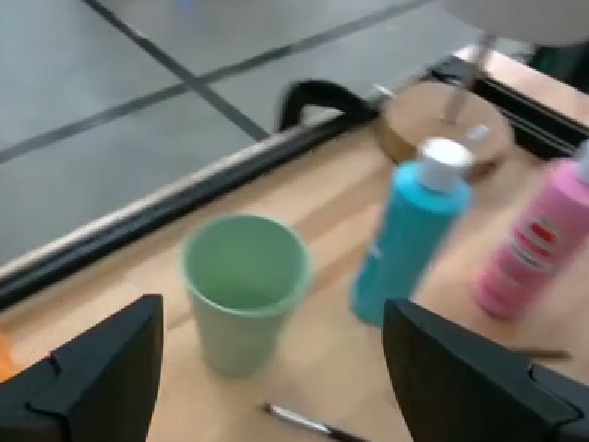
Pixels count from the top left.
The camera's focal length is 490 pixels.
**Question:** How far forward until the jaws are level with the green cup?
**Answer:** 24.0 cm

